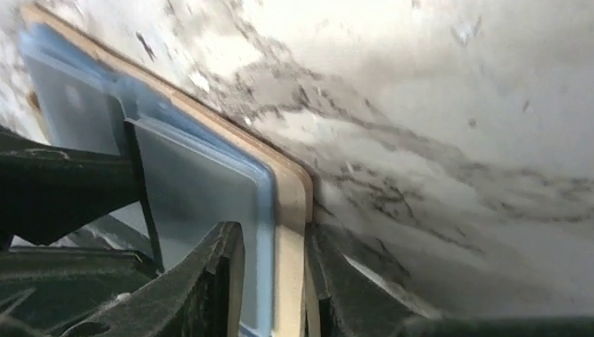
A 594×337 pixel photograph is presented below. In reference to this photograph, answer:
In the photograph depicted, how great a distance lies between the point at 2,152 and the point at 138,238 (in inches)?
5.10

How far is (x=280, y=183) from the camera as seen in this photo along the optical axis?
0.14m

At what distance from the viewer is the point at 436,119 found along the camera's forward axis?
9.7cm

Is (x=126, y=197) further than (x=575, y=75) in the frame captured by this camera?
Yes

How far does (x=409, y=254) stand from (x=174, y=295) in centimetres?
6.3

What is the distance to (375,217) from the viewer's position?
128mm

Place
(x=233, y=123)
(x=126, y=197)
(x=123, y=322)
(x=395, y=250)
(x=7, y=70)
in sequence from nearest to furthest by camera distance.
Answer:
(x=123, y=322) → (x=395, y=250) → (x=233, y=123) → (x=126, y=197) → (x=7, y=70)

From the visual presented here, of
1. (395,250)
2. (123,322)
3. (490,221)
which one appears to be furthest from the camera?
(395,250)

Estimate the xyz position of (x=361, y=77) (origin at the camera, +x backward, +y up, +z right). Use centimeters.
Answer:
(-10.4, 1.9, 1.3)

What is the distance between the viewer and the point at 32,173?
0.18 m

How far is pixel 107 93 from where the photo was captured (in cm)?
18.0

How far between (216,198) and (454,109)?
9.1 centimetres

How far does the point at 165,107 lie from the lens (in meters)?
0.17

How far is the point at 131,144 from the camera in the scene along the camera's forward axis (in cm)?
17.9

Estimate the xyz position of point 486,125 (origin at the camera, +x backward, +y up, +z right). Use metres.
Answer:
(-0.090, 0.008, 0.034)

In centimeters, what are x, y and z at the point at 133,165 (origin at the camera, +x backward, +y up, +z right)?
(-18.3, 0.1, -6.1)

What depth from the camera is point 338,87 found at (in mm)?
111

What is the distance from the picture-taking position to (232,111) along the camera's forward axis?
147 millimetres

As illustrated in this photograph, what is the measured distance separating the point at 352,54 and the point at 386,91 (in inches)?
0.41

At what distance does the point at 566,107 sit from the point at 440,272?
0.186 ft

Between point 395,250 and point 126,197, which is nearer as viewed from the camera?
point 395,250

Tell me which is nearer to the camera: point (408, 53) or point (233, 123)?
point (408, 53)
